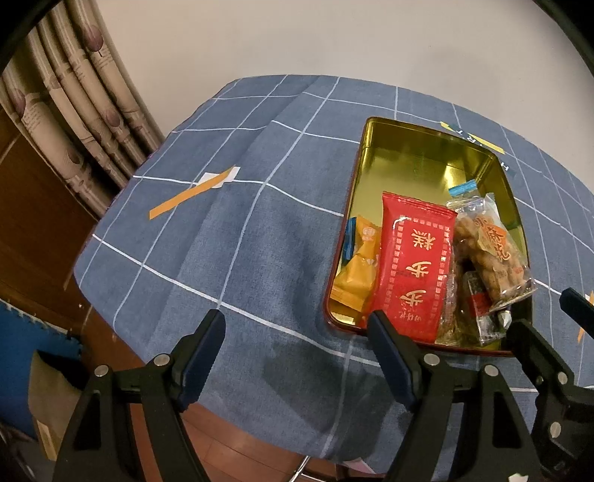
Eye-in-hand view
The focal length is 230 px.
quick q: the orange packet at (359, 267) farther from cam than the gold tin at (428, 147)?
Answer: No.
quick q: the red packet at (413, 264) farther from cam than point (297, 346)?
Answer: No.
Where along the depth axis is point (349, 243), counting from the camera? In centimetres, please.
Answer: That's 17.8 centimetres.
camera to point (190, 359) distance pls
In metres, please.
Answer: The depth is 0.069 metres.
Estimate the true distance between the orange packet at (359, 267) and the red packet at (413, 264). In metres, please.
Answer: Just about 0.039 metres.
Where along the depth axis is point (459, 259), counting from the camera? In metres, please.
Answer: 0.152 metres or so.
